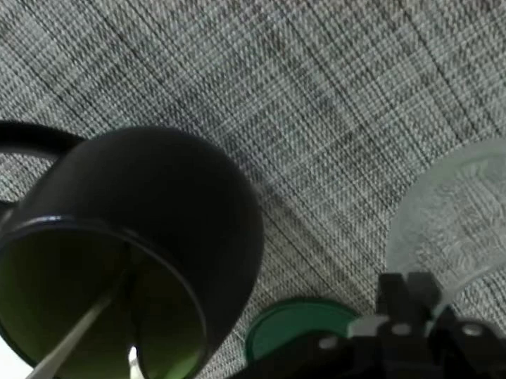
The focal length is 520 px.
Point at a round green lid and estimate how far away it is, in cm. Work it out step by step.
Position in the image: (291, 324)
Edge pixels: (245, 338), (348, 307)
Size in pixels = sqrt((348 - 245)**2 + (338 - 307)**2) = 108 px
Real size ~ 7.1 cm
Distance = focal length * real size / size in pixels = 520 * 7.1 / 108 = 34.2 cm
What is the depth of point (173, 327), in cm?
23.2
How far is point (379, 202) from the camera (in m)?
0.280
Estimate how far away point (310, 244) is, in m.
0.297
